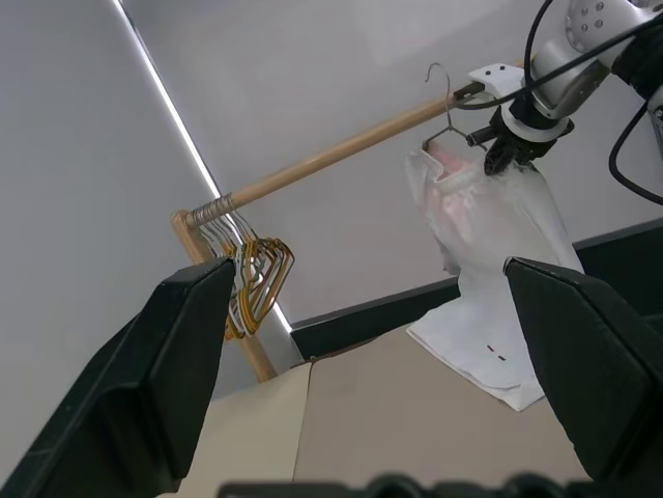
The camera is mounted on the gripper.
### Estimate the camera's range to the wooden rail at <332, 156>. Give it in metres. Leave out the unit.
0.672

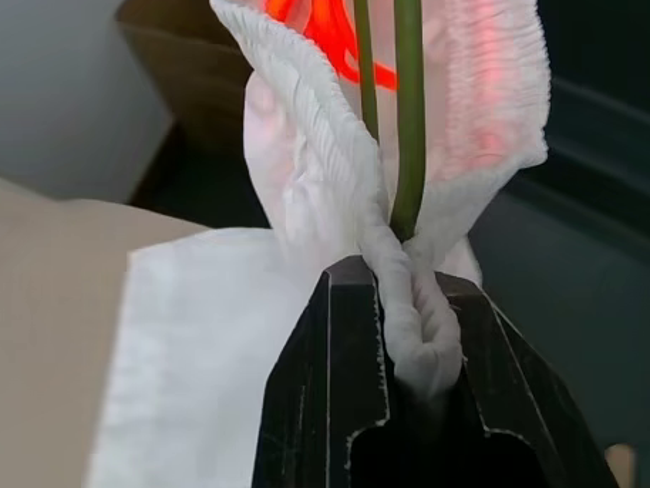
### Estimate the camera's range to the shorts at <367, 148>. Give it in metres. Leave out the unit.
0.088

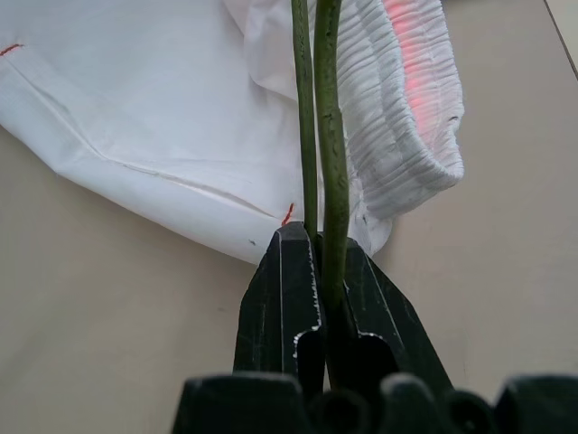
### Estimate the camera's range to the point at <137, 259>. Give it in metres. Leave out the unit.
0.139

